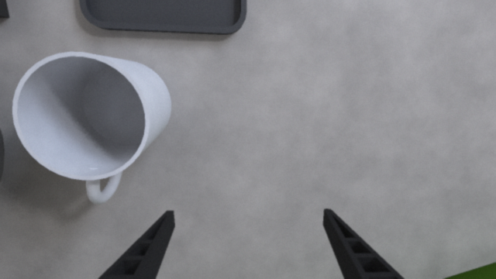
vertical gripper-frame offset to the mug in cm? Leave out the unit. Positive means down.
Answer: -2.0
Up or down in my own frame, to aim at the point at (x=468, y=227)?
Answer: down
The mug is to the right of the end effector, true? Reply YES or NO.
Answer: NO
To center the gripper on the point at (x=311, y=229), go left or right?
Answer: right
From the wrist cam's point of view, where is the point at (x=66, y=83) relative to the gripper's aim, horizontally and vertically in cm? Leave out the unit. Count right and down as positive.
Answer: -15.9, -5.9
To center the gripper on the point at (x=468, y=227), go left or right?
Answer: right
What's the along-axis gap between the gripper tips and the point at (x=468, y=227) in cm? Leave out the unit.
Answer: 20.2
